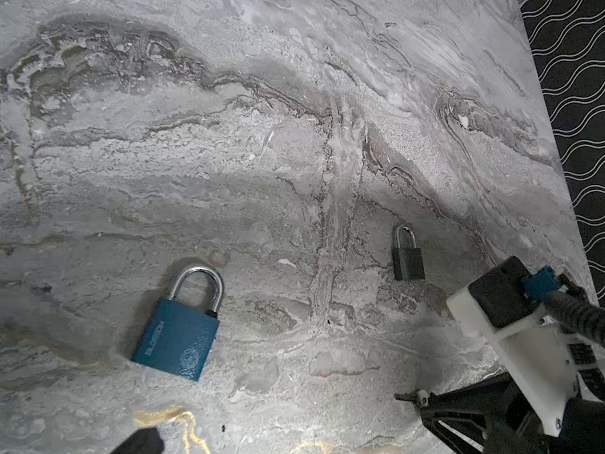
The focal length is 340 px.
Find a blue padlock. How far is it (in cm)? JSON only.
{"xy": [177, 334], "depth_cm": 18.8}
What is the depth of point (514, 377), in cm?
20.3
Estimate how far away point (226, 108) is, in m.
0.249
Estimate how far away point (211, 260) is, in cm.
22.1
